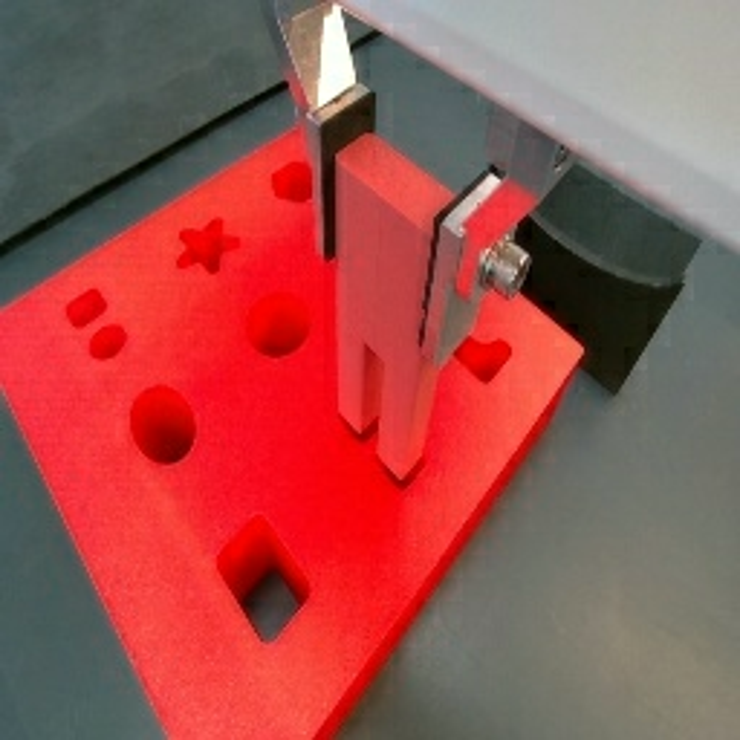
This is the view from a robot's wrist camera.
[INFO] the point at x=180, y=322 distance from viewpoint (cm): 23.8
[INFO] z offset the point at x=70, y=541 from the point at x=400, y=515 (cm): 3.9
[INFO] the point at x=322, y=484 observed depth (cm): 19.8
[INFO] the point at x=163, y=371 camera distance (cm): 22.2
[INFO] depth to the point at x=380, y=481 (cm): 19.9
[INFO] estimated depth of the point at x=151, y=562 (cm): 17.9
